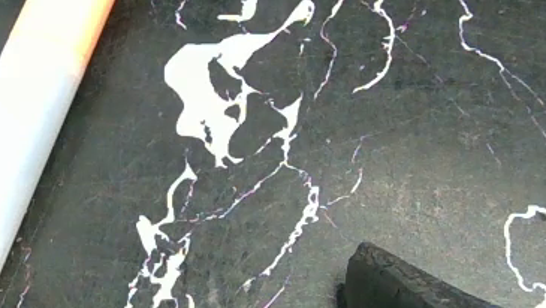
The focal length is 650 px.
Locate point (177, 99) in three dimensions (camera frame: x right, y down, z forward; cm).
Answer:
(-2.7, -1.5, 18.1)

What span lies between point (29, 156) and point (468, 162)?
113mm

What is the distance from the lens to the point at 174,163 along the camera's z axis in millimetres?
173

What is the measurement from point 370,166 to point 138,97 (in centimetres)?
6.6

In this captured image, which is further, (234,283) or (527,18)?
(527,18)

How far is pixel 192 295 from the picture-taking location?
0.518 ft

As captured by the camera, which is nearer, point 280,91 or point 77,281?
point 77,281

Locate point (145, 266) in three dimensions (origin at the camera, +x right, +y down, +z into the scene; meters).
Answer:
(-0.032, 0.029, 0.160)

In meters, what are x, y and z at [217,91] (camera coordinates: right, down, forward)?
(-0.016, -0.017, 0.183)

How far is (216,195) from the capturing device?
0.169 metres

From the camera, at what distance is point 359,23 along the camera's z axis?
7.63 inches

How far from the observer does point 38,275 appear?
0.518 ft

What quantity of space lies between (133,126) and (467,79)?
0.300 feet

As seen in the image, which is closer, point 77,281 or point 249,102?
point 77,281

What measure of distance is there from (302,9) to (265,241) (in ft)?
0.236

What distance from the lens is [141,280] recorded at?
159mm

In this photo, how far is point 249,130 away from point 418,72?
49 millimetres

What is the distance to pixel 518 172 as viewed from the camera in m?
0.175

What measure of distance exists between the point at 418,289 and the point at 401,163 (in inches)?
2.53

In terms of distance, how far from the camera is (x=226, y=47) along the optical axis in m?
0.189

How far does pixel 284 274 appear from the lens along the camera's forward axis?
0.529 feet
